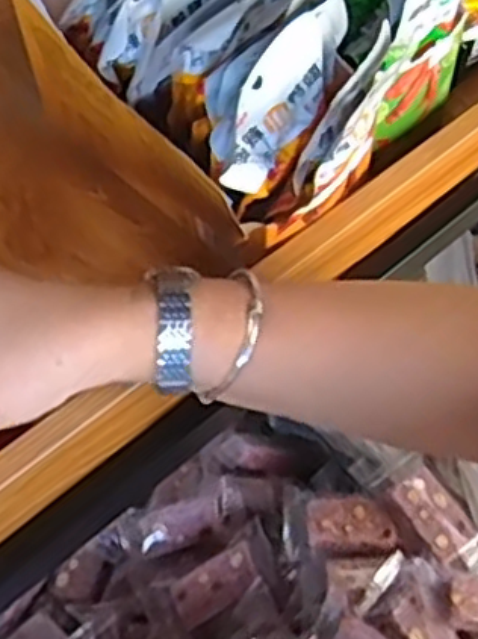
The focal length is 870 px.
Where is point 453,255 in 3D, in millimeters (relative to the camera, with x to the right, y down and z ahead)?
(185, -56, 744)

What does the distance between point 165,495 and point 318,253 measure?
37.9 cm

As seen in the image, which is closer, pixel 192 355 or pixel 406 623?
pixel 192 355

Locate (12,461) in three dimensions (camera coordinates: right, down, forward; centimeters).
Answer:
(-9.9, 6.0, 42.1)

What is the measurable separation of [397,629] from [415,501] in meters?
0.082

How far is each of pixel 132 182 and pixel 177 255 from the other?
0.189ft

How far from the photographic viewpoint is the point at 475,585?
2.037 feet

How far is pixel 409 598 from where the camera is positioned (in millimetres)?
622

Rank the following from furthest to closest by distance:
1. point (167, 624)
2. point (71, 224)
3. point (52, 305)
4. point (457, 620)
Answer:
point (167, 624) → point (457, 620) → point (71, 224) → point (52, 305)

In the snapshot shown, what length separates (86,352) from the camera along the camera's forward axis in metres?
0.370

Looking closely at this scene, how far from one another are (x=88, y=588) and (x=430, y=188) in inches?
17.56

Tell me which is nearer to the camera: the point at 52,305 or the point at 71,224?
the point at 52,305

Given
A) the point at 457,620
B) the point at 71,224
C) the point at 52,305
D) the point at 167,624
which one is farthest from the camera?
the point at 167,624

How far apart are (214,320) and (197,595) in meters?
0.369

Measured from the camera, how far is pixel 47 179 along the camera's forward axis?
1.820 feet

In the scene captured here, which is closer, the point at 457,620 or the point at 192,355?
the point at 192,355

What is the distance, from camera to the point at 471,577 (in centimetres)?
62.2

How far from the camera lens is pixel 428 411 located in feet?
1.291

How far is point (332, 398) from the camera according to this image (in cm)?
39.8

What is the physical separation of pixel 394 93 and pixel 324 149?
4.01 inches

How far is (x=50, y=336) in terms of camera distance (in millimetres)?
367

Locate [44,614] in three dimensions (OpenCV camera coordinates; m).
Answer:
(-0.146, 0.220, 0.748)

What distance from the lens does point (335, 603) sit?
0.617 meters
